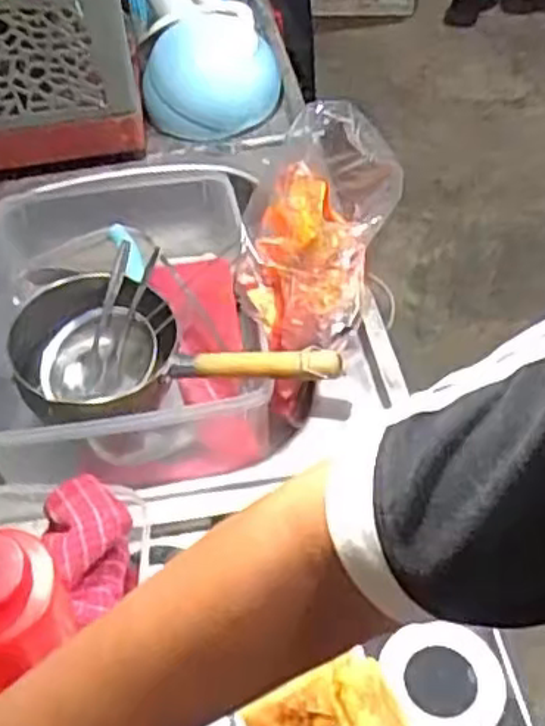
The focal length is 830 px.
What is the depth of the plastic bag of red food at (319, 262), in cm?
80.1
